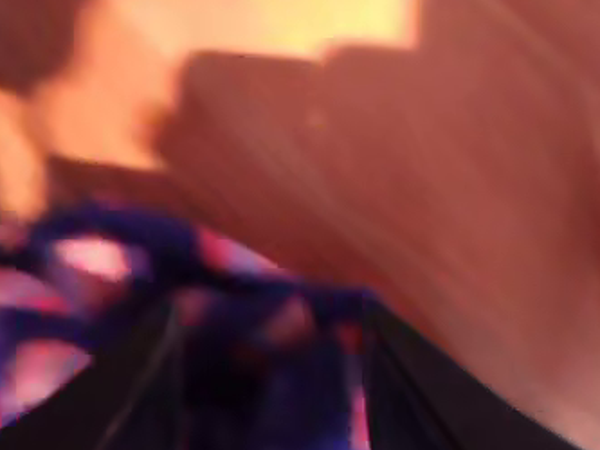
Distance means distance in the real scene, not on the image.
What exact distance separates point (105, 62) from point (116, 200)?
31 millimetres

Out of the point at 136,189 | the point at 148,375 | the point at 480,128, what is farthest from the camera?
the point at 136,189

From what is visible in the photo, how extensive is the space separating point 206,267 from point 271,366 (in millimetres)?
25

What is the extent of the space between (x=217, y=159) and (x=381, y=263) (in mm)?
41

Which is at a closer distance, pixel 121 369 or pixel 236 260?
pixel 121 369

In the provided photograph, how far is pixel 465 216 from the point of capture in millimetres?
161

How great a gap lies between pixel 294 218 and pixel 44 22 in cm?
7.2

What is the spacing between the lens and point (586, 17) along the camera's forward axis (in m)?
0.14

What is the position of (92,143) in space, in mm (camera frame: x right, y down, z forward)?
(-47, -19, 182)

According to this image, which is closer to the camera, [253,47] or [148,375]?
[148,375]

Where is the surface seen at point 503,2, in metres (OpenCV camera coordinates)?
(0.037, -0.041, 0.149)

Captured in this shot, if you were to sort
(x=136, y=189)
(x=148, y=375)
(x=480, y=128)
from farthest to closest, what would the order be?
(x=136, y=189) > (x=480, y=128) > (x=148, y=375)

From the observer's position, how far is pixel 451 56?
15.4cm

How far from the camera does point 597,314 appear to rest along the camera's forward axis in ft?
0.52

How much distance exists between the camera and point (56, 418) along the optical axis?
9.4 cm

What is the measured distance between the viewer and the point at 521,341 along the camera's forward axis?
6.44 inches

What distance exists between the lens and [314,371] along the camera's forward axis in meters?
0.16

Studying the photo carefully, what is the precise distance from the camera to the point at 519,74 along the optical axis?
0.15 m

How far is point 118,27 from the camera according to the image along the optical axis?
0.573ft

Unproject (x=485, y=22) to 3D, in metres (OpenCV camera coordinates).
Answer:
(0.034, -0.038, 0.151)

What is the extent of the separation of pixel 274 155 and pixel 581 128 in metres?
0.06
